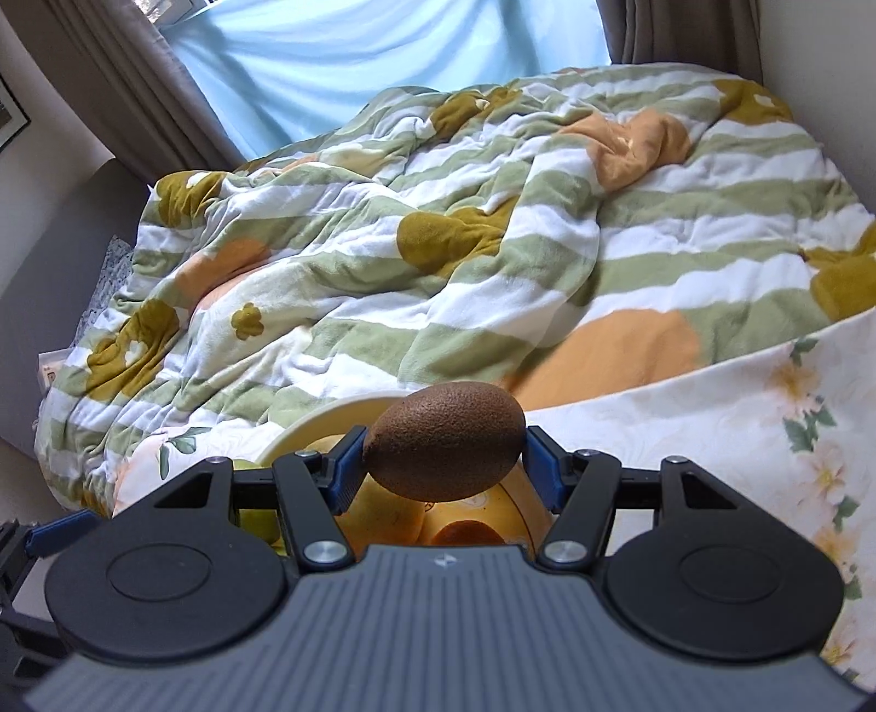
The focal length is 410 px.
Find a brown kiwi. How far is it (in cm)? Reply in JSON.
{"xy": [445, 443], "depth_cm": 11.2}
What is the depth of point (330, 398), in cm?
46.2
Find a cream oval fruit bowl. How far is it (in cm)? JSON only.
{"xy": [339, 416], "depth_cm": 21.3}
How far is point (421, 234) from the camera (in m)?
0.541
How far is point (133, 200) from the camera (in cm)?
110.8
